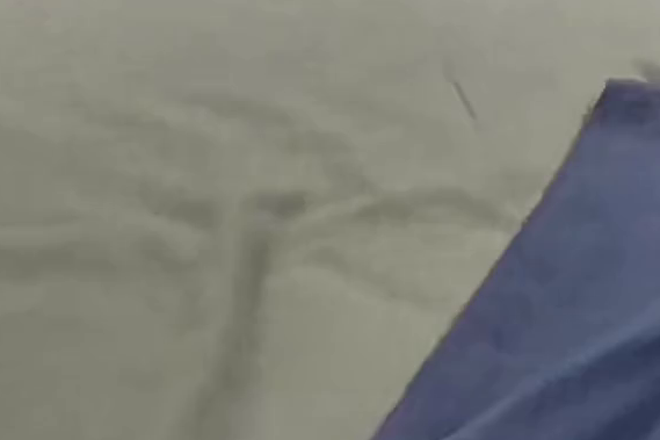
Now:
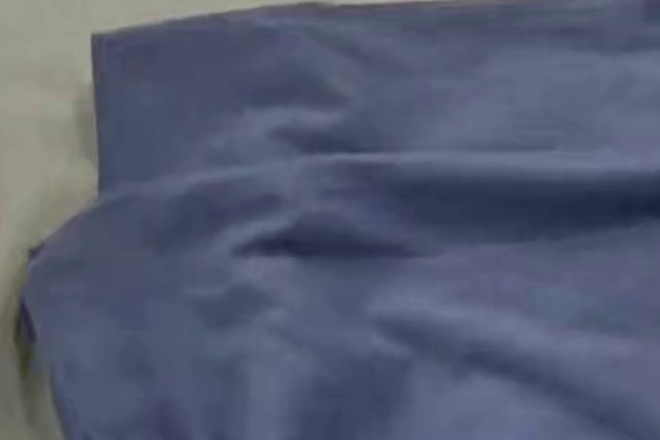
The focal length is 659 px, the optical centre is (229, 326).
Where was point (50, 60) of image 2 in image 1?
[207, 88]
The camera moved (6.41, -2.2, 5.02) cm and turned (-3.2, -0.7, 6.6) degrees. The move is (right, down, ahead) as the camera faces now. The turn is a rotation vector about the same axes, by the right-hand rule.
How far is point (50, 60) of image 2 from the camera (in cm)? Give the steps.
In image 1: (207, 88)
Lens distortion: too large to triangulate
Depth ≈ 30.3 cm
